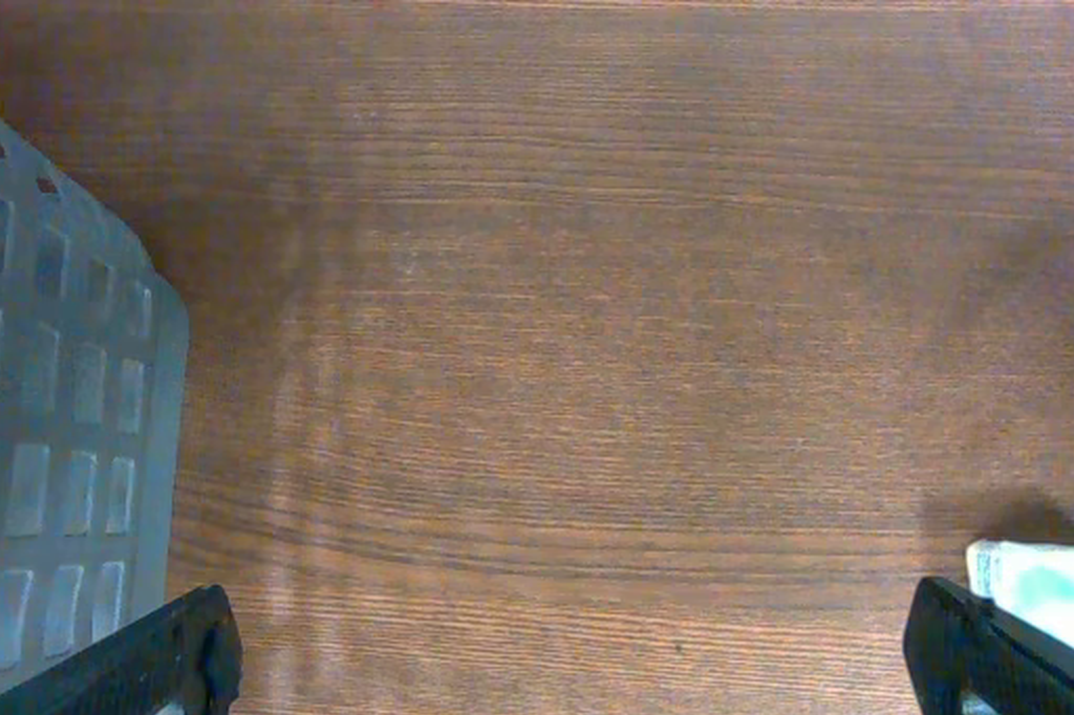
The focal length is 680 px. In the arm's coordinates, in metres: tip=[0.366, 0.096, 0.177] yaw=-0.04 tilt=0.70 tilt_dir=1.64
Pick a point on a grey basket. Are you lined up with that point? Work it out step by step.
Grey basket: at (45, 317)
Going straight down, the gripper lands at: (617, 571)
Gap right in the image ≈ -0.179 m
Gap up in the image ≈ 0.079 m
Image right, in the arm's axes = (cos(yaw), sin(yaw)) = (cos(-0.04), sin(-0.04)) = (0.999, -0.040)
Image up, in the arm's axes = (-sin(yaw), cos(yaw)) = (0.040, 0.999)
Move = gap right × image right + gap up × image up = -0.179 × (0.999, -0.040) + 0.079 × (0.040, 0.999) = (-0.176, 0.086) m
Target = tip + move = (0.366, 0.096) + (-0.176, 0.086) = (0.190, 0.182) m
Distance to move = √((-0.176)² + 0.086²) = 0.196 m
Lined up (within 0.02 m)? 0.196 ≥ 0.02, so no
